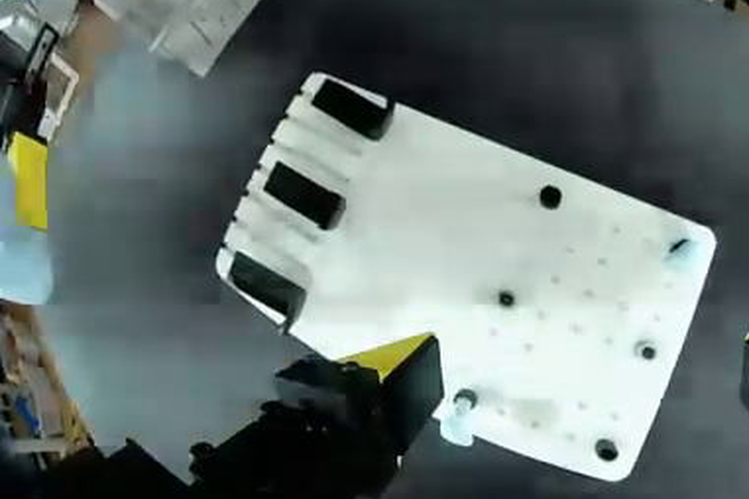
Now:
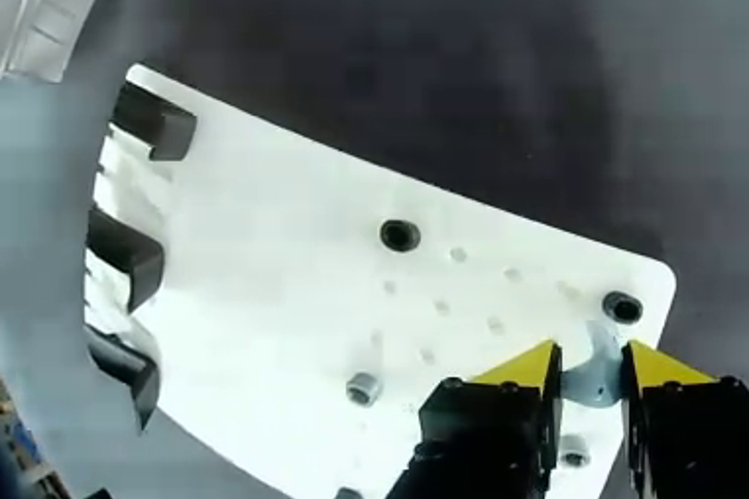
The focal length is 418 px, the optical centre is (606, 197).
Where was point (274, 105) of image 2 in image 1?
[450, 116]
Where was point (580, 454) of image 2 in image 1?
[652, 348]
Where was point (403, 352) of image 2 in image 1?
[540, 276]
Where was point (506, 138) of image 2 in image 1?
[612, 149]
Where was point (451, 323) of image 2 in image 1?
[573, 258]
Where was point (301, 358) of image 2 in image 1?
[456, 281]
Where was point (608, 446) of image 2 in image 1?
[671, 356]
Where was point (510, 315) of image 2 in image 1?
[611, 256]
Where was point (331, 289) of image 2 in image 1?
[491, 232]
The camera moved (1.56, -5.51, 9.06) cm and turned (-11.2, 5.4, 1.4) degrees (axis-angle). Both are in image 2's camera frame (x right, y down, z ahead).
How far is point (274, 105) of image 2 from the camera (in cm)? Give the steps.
Match in image 1: (450, 116)
Lens distortion: too large to triangulate
Depth: about 12.7 cm
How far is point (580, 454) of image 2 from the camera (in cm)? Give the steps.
Match in image 1: (652, 348)
Lens distortion: too large to triangulate
Depth: about 13.6 cm
